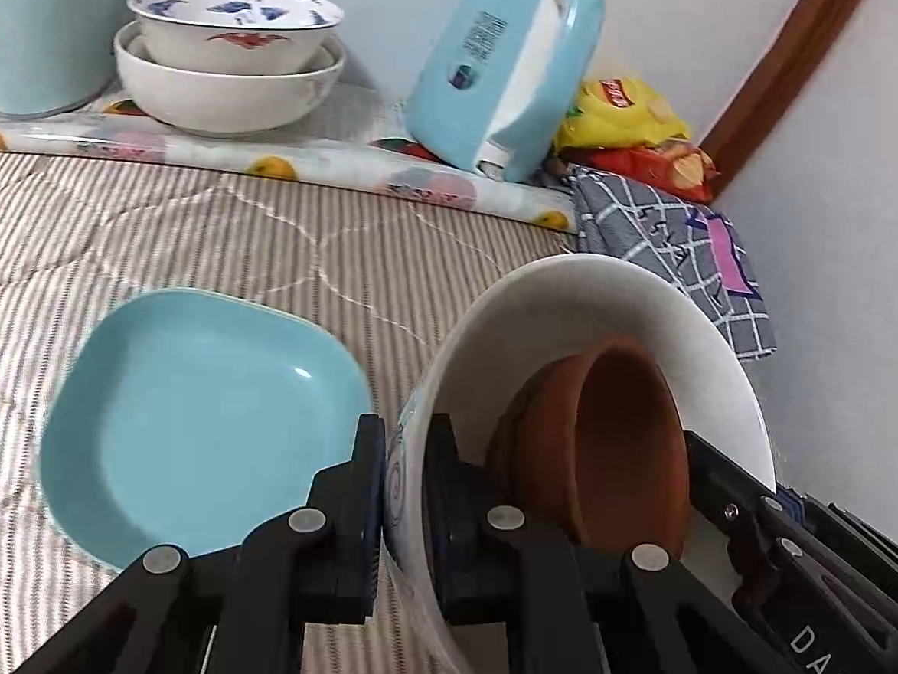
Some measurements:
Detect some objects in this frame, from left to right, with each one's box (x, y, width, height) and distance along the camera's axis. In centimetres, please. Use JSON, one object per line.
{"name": "light blue square plate", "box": [39, 289, 333, 279], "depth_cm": 21.1}
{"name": "brown bowl", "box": [501, 334, 189, 224], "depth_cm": 12.6}
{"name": "yellow snack bag", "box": [553, 77, 138, 75], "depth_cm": 45.2}
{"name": "red snack bag", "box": [560, 139, 157, 65], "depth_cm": 42.8}
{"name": "gray checkered cloth", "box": [567, 165, 209, 194], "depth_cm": 42.2}

